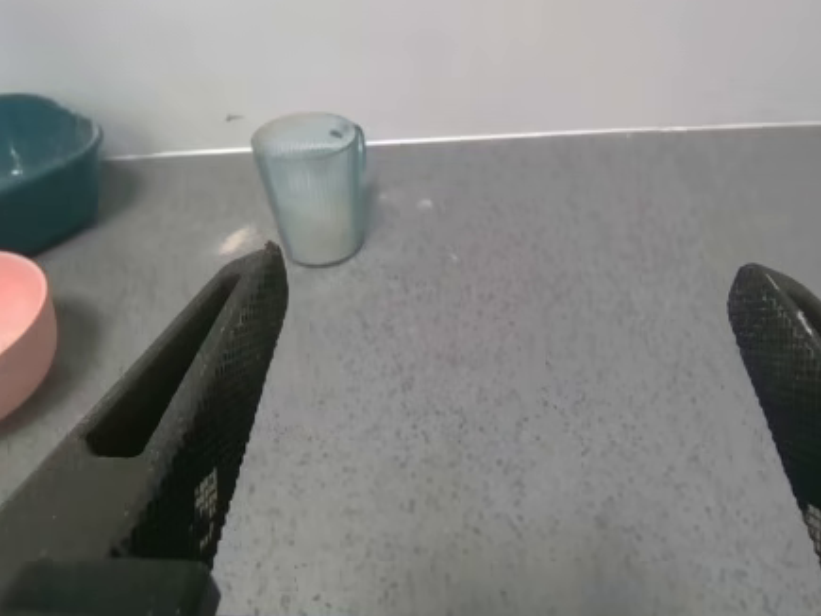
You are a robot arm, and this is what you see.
the cup at <302, 135> longest visible dimension ... 13 cm
range to the cup at <302, 135> ... 52 cm
the cup at <302, 135>_width ... 8 cm
